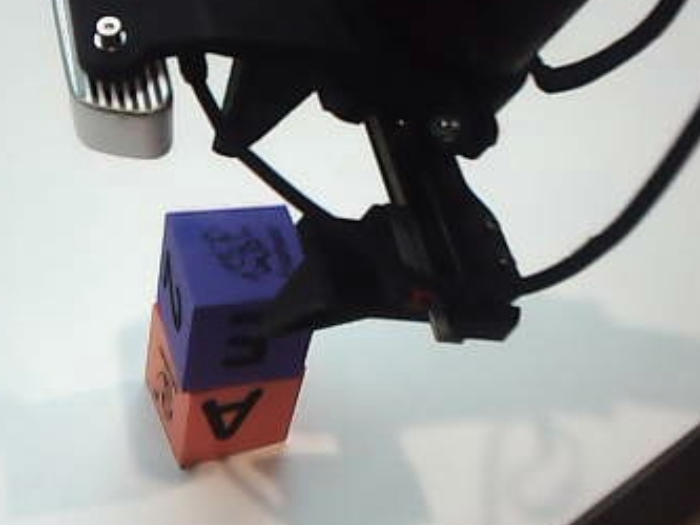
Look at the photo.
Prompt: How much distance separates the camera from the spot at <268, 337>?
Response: 14.1 inches.

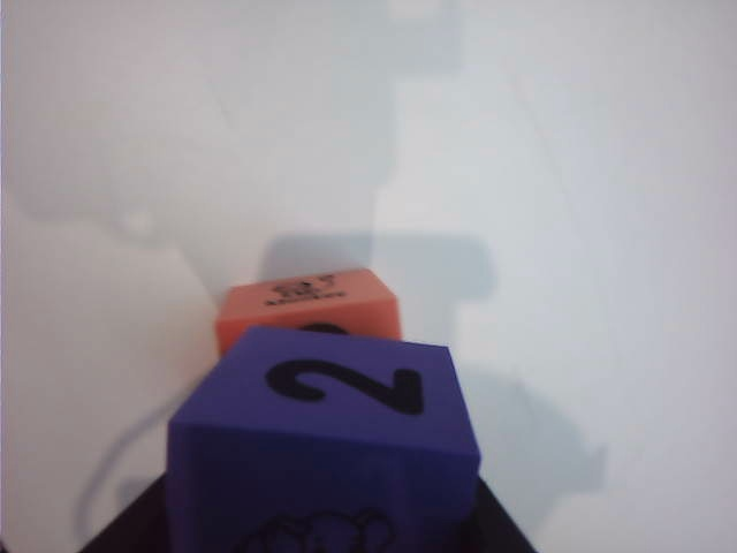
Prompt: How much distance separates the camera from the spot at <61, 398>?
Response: 7.2 inches.

